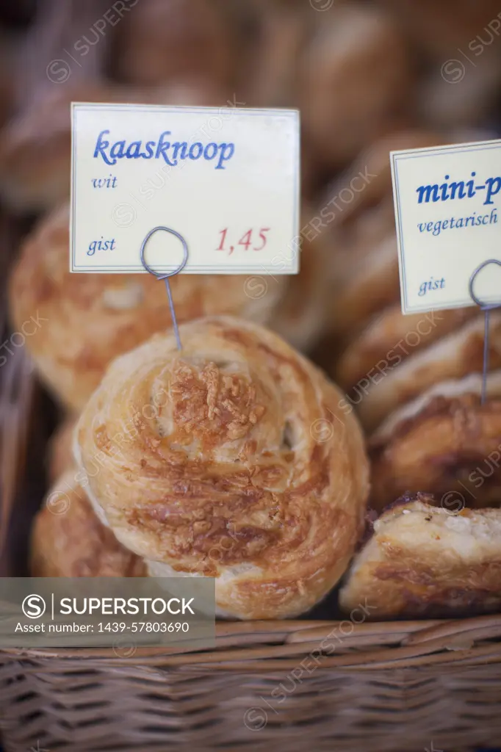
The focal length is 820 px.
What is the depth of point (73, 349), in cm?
32.2
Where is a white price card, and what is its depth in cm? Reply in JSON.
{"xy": [185, 188], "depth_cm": 28.1}
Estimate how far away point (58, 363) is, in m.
0.324
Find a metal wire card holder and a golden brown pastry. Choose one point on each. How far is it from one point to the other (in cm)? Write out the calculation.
Metal wire card holder: at (167, 275), depth ~ 28.4 cm
Golden brown pastry: at (228, 465), depth ~ 27.3 cm
Offset across the image ~ 6.8 cm
Depth offset = 28.4 - 27.3 = 1.1 cm
Distance = sqrt(offset across the image**2 + depth offset**2) = sqrt(6.8**2 + 1.1**2) = 6.9 cm
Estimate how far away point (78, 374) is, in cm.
32.1
